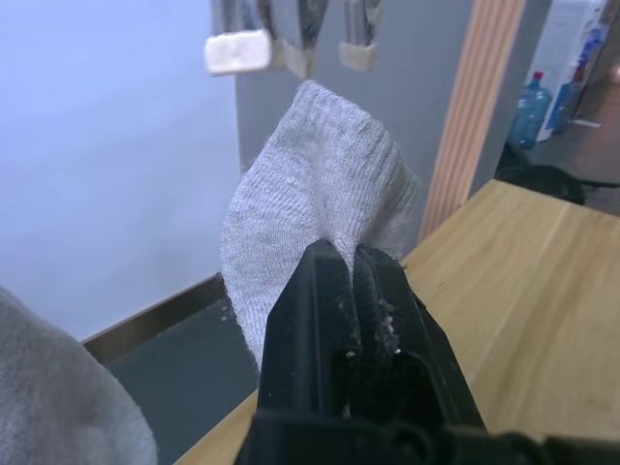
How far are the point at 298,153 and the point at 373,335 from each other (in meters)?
0.06

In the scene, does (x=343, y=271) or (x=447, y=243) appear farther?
(x=447, y=243)

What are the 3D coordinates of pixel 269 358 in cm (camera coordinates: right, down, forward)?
(-0.6, 2.1, 6.3)

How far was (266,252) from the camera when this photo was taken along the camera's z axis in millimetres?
114

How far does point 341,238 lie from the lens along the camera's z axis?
0.290 feet

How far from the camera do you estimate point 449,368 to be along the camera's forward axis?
0.06 meters

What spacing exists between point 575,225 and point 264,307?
439 mm

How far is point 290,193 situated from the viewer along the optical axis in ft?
0.36

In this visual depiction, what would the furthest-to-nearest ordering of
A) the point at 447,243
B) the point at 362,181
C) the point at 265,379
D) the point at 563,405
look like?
1. the point at 447,243
2. the point at 563,405
3. the point at 362,181
4. the point at 265,379

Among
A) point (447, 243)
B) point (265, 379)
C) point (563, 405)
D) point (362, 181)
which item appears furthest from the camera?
point (447, 243)

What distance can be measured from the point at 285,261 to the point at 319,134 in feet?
0.12

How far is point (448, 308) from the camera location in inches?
13.07

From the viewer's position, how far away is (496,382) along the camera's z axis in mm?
266

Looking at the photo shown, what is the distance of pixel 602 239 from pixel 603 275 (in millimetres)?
66

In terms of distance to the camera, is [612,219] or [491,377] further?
[612,219]

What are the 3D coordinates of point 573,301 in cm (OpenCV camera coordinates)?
(22.8, 5.8, 32.4)

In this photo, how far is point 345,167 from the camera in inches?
3.63

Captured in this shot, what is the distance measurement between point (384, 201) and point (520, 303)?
295 mm

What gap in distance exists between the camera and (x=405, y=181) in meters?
0.10

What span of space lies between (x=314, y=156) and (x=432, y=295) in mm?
276

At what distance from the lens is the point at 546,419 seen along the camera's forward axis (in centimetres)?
23.9

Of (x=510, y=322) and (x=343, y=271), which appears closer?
(x=343, y=271)

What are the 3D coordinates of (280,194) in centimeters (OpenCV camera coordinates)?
(-0.8, -1.2, 11.3)
